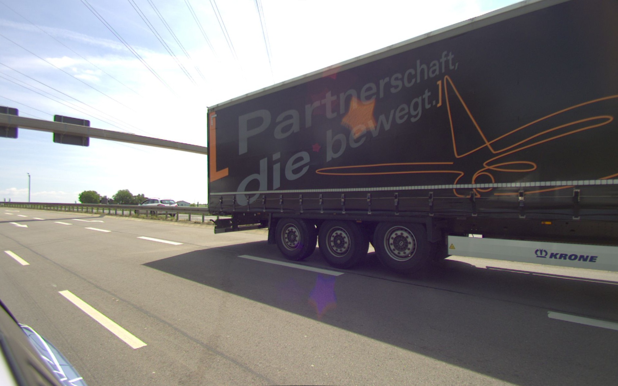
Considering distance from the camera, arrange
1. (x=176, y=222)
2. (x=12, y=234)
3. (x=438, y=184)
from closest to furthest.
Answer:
(x=438, y=184) < (x=12, y=234) < (x=176, y=222)

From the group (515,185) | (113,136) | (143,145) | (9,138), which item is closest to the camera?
(515,185)

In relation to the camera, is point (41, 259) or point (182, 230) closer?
point (41, 259)

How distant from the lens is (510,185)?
173 inches

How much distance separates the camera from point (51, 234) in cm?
1316

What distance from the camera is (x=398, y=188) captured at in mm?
5396

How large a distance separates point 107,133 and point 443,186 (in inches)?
1063

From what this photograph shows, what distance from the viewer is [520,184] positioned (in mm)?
4277

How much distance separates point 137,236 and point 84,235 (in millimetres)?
2399

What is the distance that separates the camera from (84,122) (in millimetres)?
25014

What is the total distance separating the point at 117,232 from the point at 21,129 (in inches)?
587

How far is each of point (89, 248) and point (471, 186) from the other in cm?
1009

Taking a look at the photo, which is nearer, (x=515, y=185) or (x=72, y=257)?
(x=515, y=185)

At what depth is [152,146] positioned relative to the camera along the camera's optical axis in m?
27.8

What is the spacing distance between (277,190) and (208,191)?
2741mm

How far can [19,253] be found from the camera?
867 centimetres

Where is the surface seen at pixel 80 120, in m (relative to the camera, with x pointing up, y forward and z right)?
(5.37, 24.92, -17.32)

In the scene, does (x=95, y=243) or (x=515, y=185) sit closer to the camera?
(x=515, y=185)

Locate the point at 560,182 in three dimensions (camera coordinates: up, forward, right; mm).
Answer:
(117, 4026, 3216)

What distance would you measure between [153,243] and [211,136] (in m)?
3.95

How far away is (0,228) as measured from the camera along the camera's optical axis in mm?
16237

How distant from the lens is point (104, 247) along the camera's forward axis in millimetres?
9485

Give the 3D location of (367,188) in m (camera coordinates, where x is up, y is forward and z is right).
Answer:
(0.07, 5.79, 1.13)
